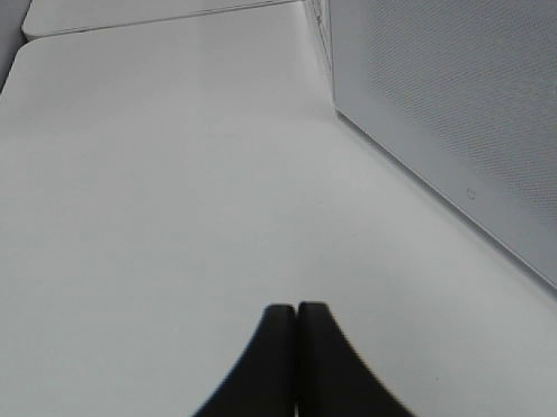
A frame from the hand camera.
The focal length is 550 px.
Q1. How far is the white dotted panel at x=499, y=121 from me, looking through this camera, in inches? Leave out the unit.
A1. 13.9

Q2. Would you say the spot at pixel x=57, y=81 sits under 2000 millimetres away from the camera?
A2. yes

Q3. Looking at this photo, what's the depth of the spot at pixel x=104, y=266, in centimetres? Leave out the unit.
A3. 46.0

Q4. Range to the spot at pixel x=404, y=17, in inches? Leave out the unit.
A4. 15.2

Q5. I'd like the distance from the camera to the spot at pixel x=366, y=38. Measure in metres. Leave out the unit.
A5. 0.444

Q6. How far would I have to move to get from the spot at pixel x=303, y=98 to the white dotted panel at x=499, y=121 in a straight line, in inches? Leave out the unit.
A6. 10.1

